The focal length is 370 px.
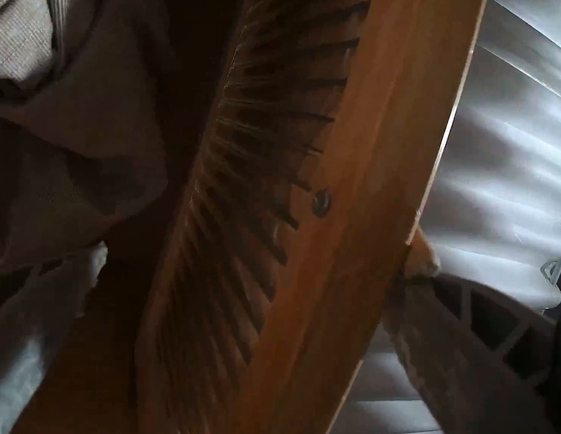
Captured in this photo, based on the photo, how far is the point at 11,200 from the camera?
0.18 meters

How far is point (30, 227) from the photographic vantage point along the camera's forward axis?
19.7 centimetres

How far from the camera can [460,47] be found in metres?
0.07

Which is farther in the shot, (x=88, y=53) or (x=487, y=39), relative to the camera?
(x=487, y=39)

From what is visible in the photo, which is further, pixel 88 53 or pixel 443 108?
pixel 88 53

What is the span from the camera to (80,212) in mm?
209

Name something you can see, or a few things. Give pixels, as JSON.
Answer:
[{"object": "ribbed dark glass", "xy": [274, 92]}]

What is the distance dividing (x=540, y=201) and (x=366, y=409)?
1045mm

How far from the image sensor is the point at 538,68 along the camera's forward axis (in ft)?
3.98

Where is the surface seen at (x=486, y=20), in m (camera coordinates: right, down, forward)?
(0.677, -0.605, 1.085)

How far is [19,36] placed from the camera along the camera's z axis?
0.356 feet

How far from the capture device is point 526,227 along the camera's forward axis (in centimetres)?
143.7

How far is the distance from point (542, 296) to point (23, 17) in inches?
77.10

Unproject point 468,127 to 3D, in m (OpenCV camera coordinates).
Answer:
(0.627, -0.280, 1.204)

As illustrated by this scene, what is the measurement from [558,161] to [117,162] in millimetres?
1710

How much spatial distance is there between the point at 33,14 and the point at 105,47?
0.135 feet

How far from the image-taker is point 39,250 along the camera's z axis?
0.21 metres

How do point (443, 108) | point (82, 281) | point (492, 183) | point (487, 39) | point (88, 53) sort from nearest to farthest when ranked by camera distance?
point (443, 108), point (82, 281), point (88, 53), point (487, 39), point (492, 183)
